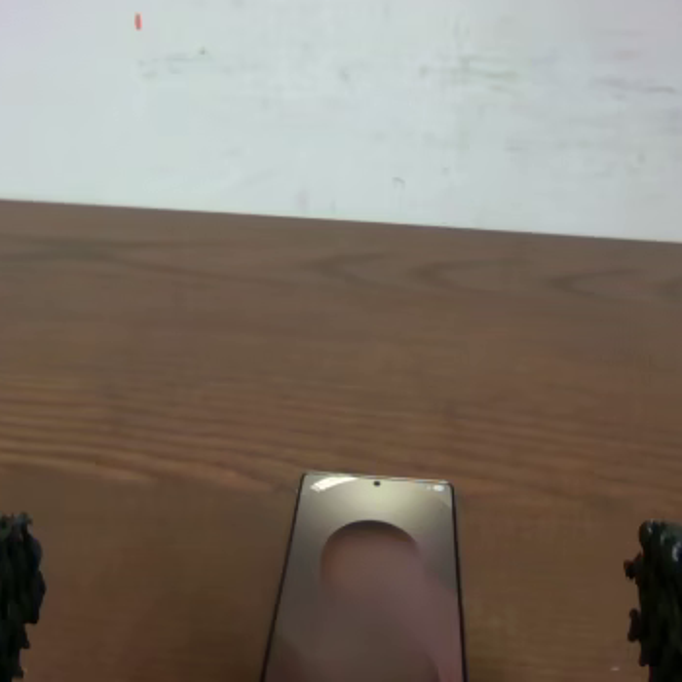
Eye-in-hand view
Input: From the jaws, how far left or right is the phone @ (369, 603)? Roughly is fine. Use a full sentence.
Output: Seen from the wrist camera, the phone @ (369, 603) is offset from the fingertips by 1 cm right.
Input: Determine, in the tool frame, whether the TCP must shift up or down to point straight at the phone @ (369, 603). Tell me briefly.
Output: Go down.
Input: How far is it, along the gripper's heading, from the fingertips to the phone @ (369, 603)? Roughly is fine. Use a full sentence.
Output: To be level with the phone @ (369, 603), the gripper must still advance 12 cm.
